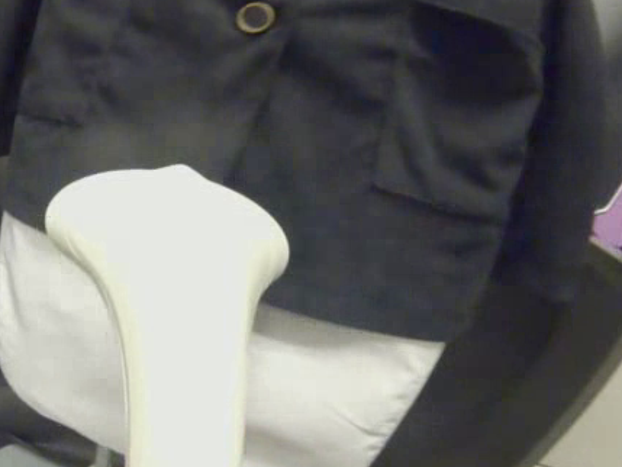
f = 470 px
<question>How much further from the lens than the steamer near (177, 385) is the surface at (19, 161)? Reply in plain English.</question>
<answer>With the steamer near (177, 385) set to zero depth, the surface at (19, 161) sits at 0.159 m.</answer>
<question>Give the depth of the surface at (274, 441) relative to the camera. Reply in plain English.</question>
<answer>In camera coordinates, the surface at (274, 441) has a depth of 0.298 m.</answer>
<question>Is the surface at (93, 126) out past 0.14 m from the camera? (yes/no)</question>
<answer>Yes.</answer>
